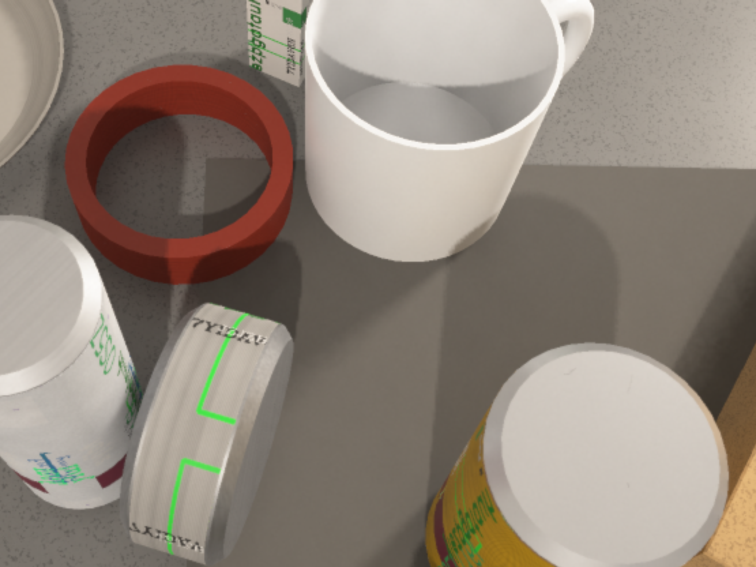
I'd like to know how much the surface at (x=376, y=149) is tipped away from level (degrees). 89 degrees
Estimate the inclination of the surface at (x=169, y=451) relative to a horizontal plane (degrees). 29 degrees
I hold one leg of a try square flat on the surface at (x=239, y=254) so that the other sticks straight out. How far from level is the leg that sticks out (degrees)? 0 degrees
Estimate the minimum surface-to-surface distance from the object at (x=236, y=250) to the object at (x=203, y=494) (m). 0.036 m
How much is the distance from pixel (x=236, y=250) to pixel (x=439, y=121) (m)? 0.113 m
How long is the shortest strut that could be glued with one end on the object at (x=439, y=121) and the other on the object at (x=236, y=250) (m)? 0.005 m
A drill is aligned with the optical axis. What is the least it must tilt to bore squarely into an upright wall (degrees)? 64 degrees
